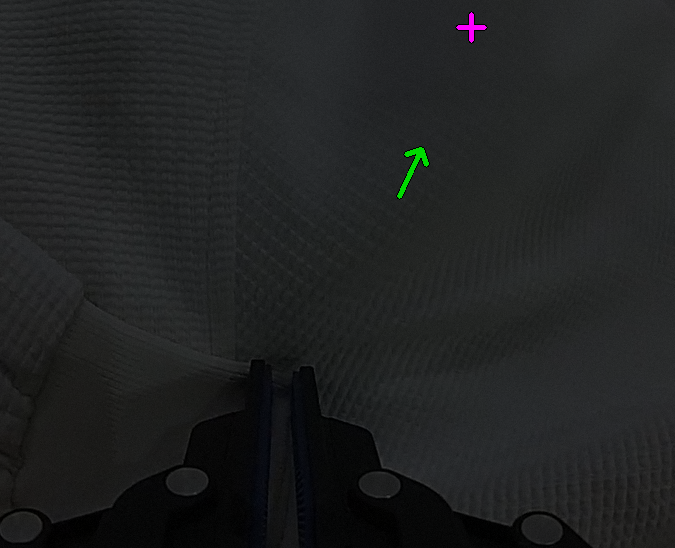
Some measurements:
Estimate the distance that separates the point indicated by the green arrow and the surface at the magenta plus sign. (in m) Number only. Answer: 0.037
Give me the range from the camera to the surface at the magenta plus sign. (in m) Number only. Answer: 0.121
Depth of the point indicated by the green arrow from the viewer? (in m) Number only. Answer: 0.119
